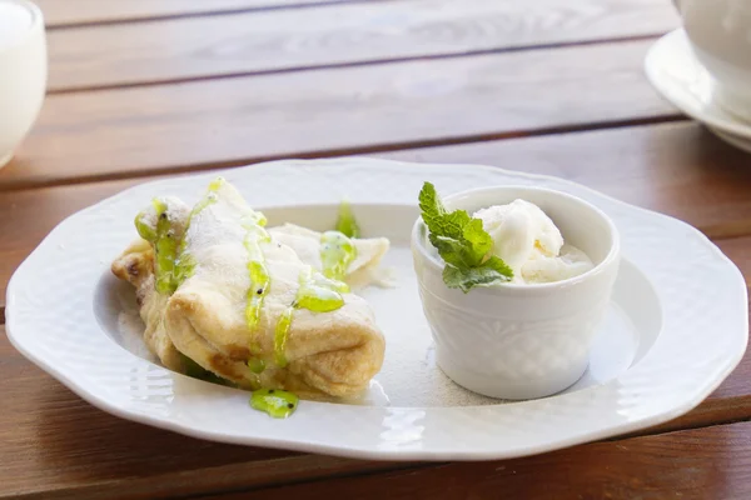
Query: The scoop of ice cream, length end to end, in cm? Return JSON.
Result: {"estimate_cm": 4.5}
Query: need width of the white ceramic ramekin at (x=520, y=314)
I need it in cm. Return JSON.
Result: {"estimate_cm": 8.5}
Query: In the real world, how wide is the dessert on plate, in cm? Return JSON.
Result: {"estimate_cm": 6.4}
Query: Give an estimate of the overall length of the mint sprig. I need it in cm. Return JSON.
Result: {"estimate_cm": 4.5}
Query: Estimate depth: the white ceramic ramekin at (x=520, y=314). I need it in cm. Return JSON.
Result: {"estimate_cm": 59.4}
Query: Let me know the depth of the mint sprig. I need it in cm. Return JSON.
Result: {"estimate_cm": 59.5}
